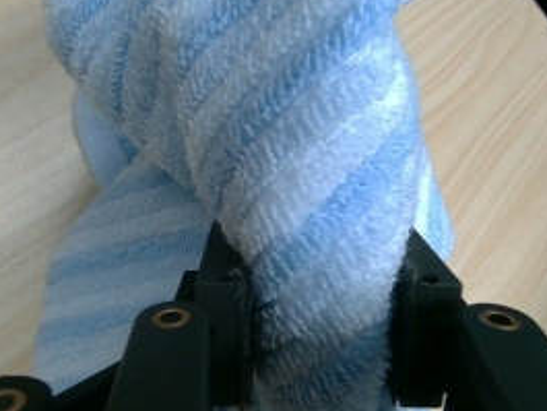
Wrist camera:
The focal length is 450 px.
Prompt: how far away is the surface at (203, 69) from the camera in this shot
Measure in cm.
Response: 8.0 cm.

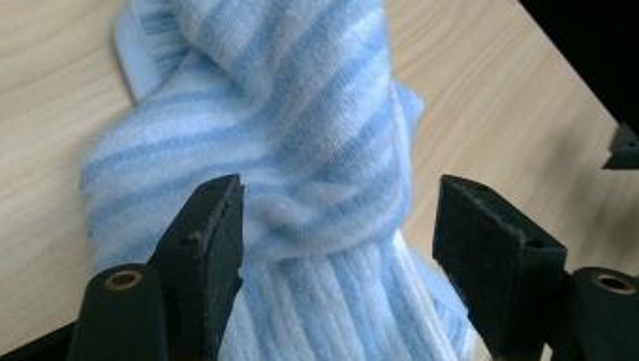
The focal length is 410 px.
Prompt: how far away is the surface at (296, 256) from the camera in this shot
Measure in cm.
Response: 14.5 cm.

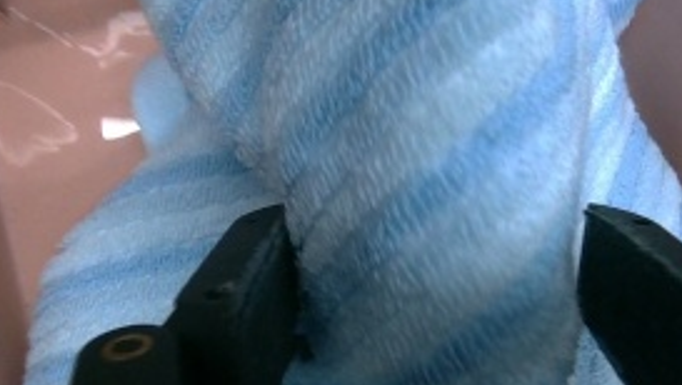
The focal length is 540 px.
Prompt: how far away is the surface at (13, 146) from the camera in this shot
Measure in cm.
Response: 15.4 cm.

